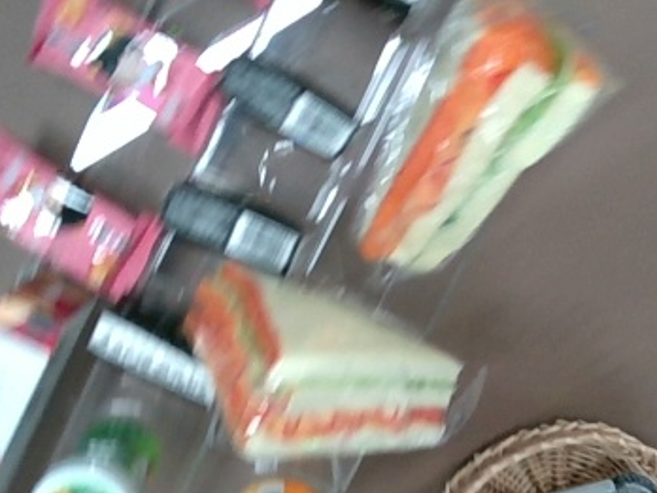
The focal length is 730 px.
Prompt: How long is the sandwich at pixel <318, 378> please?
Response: 0.140 metres.

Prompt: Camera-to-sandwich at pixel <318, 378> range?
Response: 0.297 metres.

